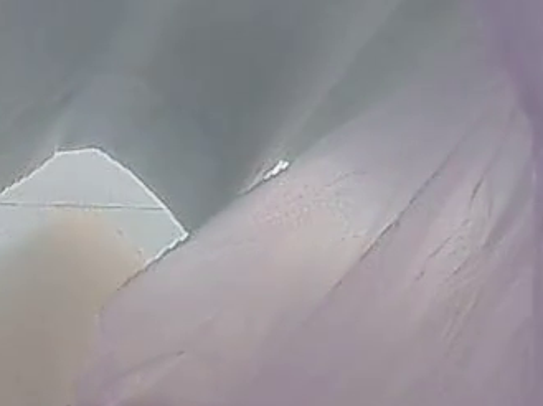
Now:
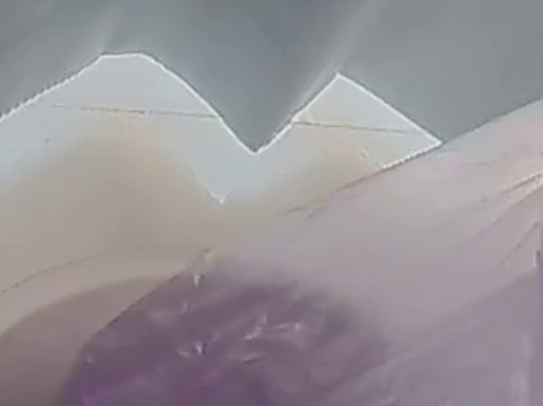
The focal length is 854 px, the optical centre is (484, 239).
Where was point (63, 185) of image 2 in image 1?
[25, 275]
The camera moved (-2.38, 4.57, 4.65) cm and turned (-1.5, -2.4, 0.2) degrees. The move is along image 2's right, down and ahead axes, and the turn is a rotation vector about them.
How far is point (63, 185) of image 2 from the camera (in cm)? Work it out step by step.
In image 1: (25, 275)
Lens distortion: too large to triangulate
Depth by eye ≈ 50.6 cm
